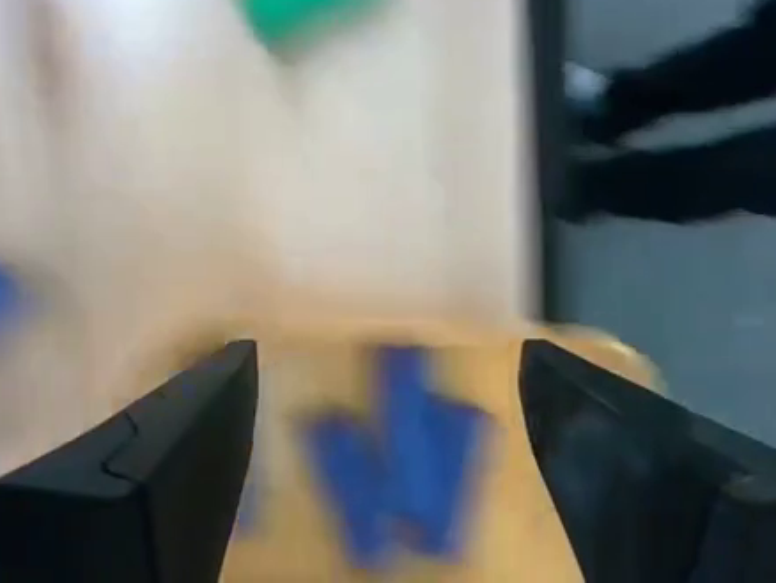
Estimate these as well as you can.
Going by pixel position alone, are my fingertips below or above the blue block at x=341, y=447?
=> above
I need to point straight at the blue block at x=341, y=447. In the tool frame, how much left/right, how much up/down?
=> 1.1cm to the left; 11.2cm down
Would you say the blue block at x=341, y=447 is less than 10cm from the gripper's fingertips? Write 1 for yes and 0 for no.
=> 0
